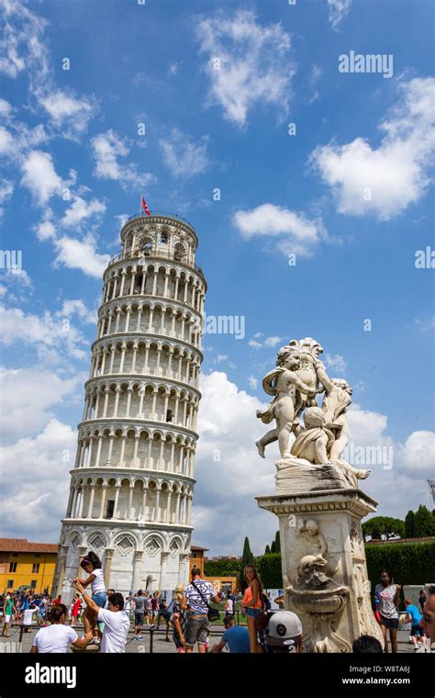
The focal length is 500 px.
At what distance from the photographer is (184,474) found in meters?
52.2

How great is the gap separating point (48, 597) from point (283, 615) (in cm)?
4584

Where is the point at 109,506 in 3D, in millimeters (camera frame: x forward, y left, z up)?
(47500, 10338, -15089)

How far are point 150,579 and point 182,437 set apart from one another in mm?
13763

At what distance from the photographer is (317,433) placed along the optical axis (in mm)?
7141

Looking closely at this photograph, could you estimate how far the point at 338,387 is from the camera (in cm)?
812

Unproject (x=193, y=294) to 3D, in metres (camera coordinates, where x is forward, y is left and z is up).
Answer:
(58.72, 2.88, 6.47)

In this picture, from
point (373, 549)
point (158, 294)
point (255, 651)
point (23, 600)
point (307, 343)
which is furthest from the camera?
point (158, 294)

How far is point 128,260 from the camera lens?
56.7 m

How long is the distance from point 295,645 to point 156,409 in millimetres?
47672

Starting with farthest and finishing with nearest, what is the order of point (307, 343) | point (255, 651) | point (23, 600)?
point (23, 600) → point (307, 343) → point (255, 651)

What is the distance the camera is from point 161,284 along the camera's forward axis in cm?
5688

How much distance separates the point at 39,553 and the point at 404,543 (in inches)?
2324

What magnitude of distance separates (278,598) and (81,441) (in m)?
42.0

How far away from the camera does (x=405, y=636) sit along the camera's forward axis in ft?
58.5

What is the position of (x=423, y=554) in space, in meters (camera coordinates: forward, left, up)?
(38.69, -16.09, -16.02)

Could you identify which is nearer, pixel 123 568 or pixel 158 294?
pixel 123 568

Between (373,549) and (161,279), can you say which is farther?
(161,279)

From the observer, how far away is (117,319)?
55219mm

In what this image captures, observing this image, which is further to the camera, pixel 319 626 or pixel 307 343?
pixel 307 343

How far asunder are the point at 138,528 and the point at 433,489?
4021 cm

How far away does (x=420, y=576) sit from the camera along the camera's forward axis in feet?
127

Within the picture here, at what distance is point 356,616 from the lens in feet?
19.7
